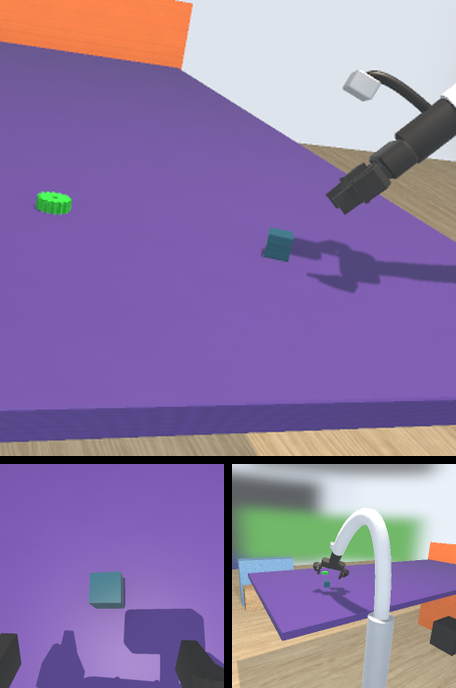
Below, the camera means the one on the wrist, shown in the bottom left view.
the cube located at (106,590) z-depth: 18.5 cm
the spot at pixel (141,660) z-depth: 18.8 cm
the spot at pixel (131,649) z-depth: 19.3 cm
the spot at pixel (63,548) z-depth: 24.2 cm
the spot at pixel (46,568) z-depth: 23.7 cm
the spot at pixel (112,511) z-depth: 24.9 cm
